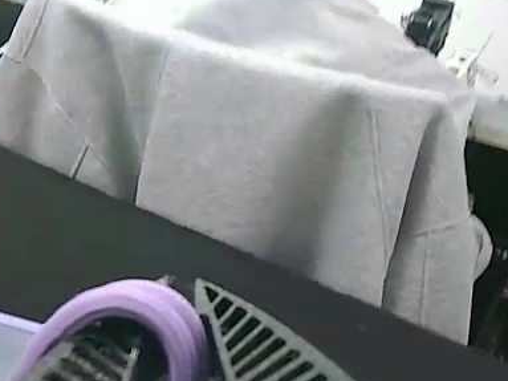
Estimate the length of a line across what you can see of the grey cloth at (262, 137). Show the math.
Real span ≈ 50.6 cm
Opposite edges: (14, 33), (471, 226)
Apparent span = sqrt((471 - 14)^2 + (226 - 33)^2) = 496 px
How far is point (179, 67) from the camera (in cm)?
55.9
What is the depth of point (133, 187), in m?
0.63
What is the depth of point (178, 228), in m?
0.54
